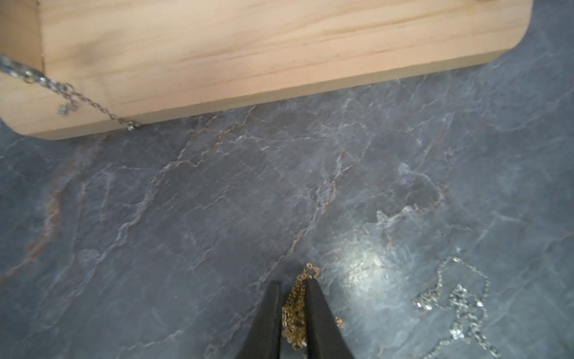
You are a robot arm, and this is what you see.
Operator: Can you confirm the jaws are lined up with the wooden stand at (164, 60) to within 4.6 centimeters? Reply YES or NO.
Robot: NO.
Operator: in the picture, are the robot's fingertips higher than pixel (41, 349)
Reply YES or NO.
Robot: YES.
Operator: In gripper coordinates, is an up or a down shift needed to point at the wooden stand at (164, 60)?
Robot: Up.
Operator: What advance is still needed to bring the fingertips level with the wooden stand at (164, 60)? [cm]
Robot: 4.1 centimeters.
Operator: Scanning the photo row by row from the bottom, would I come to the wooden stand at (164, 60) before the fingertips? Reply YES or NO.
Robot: NO.
